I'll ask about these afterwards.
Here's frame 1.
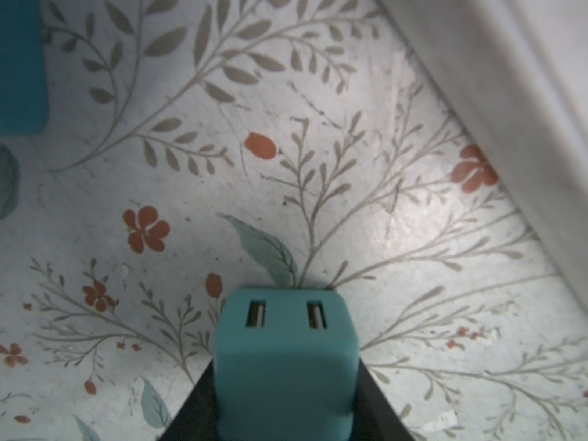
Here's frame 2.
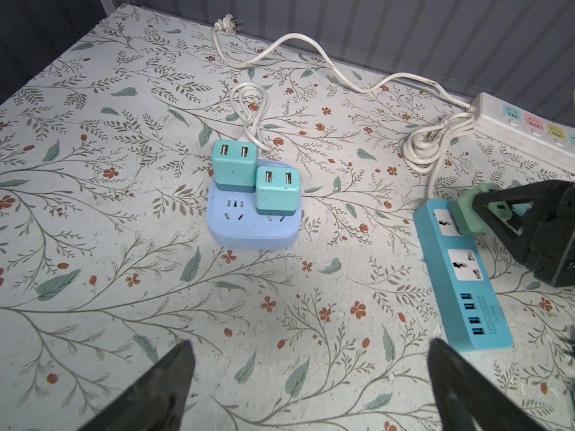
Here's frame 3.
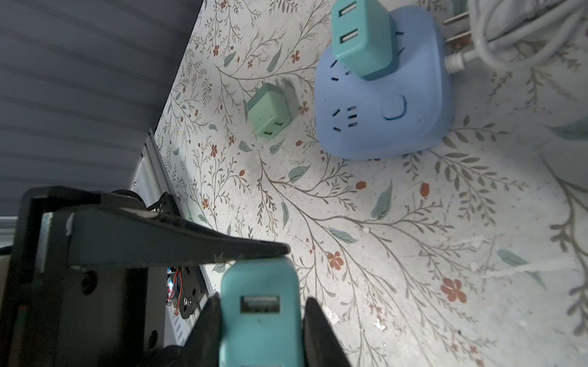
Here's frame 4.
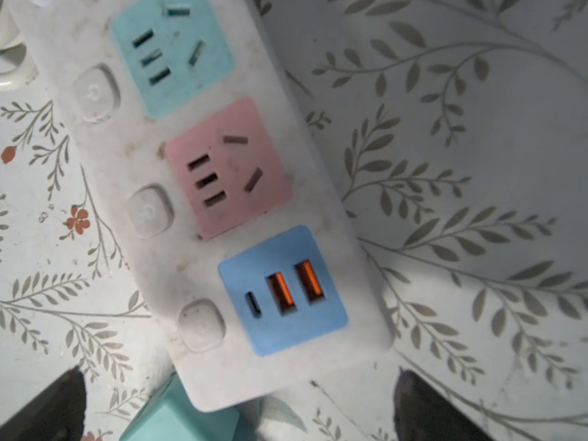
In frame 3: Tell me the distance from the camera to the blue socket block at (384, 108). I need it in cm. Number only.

20

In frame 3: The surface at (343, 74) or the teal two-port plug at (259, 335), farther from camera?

surface at (343, 74)

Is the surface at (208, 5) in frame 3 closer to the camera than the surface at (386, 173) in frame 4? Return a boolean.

false

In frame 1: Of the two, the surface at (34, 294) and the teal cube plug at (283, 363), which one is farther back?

surface at (34, 294)

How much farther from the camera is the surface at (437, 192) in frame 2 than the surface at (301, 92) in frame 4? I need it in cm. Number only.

22

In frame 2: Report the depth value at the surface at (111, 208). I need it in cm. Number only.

28

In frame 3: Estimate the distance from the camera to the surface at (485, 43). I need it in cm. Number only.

17

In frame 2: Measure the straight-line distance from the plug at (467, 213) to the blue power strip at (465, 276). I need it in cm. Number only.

6

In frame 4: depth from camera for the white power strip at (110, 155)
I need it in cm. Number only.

10

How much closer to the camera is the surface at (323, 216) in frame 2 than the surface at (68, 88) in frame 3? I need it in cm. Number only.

17

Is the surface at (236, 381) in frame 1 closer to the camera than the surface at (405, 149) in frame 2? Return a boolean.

true

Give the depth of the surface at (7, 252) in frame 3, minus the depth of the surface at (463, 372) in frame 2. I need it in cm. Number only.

5

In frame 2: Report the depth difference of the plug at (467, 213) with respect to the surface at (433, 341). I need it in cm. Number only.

16

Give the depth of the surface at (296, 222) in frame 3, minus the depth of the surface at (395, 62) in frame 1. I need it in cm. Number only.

22

